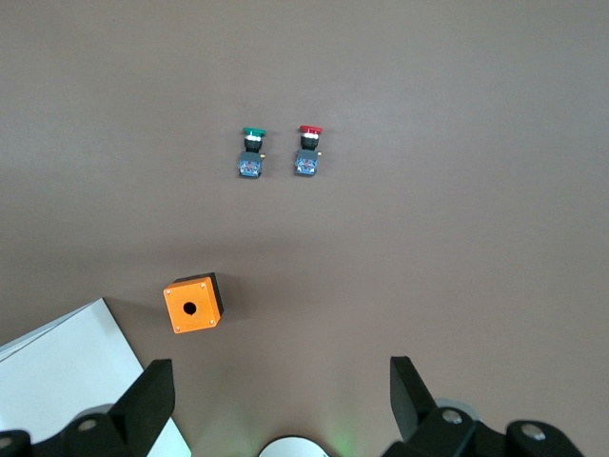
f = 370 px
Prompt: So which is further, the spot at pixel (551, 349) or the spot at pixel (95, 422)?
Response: The spot at pixel (551, 349) is further.

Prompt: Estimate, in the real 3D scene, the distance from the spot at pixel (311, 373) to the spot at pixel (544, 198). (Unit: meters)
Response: approx 0.524 metres

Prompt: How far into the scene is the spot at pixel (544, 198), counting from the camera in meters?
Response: Its depth is about 0.638 metres.

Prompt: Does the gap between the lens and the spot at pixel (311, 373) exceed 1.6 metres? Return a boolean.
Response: false

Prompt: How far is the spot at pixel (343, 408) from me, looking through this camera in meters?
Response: 0.705 metres, roughly.

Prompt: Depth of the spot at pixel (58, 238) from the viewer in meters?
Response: 0.648 metres from the camera.

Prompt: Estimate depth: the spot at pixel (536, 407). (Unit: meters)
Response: Around 0.705 metres.

